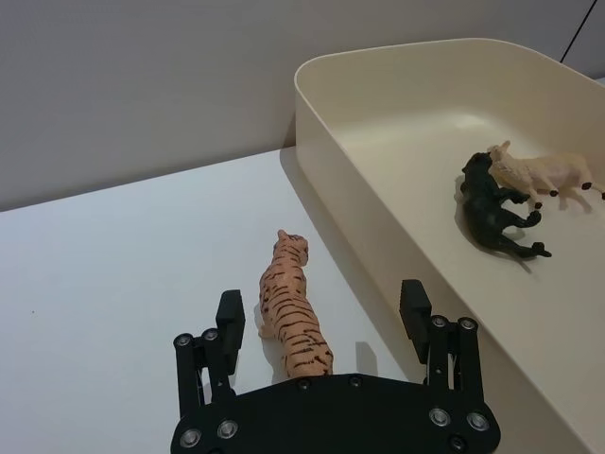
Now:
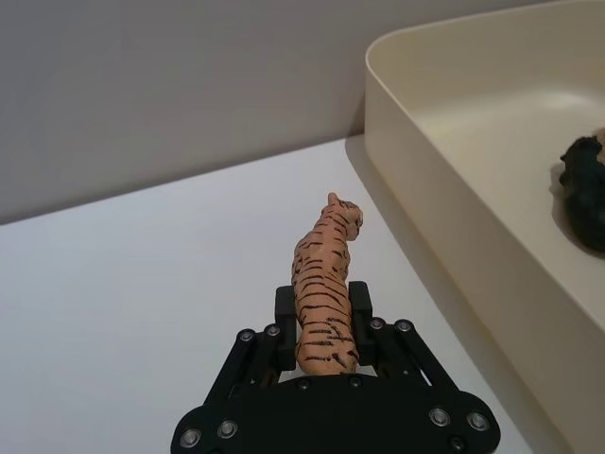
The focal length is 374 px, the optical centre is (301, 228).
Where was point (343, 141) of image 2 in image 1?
[278, 152]
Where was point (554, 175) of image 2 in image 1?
[457, 185]
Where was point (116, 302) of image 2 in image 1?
[59, 304]
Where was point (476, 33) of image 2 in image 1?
[391, 62]
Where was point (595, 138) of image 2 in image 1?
[488, 154]
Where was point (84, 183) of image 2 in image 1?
[22, 190]
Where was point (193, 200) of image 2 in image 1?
[135, 207]
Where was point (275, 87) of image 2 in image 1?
[213, 103]
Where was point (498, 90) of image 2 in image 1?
[413, 110]
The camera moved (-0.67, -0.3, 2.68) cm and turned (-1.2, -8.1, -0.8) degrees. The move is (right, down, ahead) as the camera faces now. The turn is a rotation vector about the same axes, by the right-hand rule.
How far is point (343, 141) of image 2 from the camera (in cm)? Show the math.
Same point in image 1: (278, 152)
Lens distortion: small
With the camera's turn undone = (278, 152) rotated by (1.2, 8.1, 0.8) degrees = (332, 144)
Disparity in x = 332 − 343 = -11 px
Pixels from centre = 332 − 301 = 31 px
Depth = (focal length × move right − pixels from centre × move ahead) / disparity = (374 × (-0.67) − 31 × 2.68) / (-11) = (-250.58 − 83.08) / (-11) = -333.66 / (-11) = 30.3 cm
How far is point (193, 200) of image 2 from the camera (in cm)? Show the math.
Same point in image 1: (135, 207)
Lens distortion: small
With the camera's turn undone = (135, 207) rotated by (1.2, 8.1, 0.8) degrees = (195, 199)
Disparity in x = 195 − 193 = 2 px, too small to triangulate
Estimated depth ≈ 25.9 cm
